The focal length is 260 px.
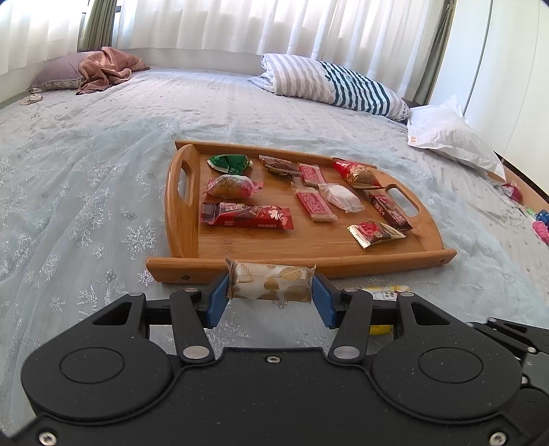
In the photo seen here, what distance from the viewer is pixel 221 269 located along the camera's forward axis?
0.196 meters

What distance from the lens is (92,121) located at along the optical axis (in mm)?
446

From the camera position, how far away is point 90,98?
559mm

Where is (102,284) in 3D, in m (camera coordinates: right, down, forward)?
(-0.142, 0.056, 0.172)

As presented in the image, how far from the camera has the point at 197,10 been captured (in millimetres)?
1116

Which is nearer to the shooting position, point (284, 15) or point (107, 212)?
point (107, 212)

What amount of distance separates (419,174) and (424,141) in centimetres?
48.9

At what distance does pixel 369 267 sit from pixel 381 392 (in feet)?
0.701

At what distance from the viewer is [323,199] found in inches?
13.19

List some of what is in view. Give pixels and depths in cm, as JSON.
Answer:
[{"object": "pale blue snowflake bedspread", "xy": [86, 213], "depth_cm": 22.3}, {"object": "striped pillow", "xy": [329, 86], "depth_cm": 112.2}, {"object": "pink blanket", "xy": [106, 69], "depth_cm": 76.2}, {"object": "wooden tray", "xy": [343, 266], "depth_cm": 23.0}, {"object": "long red bar", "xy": [247, 215], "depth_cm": 26.1}, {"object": "white pillow", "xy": [450, 137], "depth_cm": 84.7}]

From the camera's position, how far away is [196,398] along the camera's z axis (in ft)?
0.141

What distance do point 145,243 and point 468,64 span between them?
1864mm

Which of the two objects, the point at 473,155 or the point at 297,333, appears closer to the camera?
the point at 297,333

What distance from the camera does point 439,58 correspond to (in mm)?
1323

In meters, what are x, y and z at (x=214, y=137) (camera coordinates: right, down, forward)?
(-0.110, -0.145, 0.451)

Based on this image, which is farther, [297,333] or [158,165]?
[158,165]

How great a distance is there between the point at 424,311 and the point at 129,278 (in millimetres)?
209

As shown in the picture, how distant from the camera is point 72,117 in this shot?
449mm
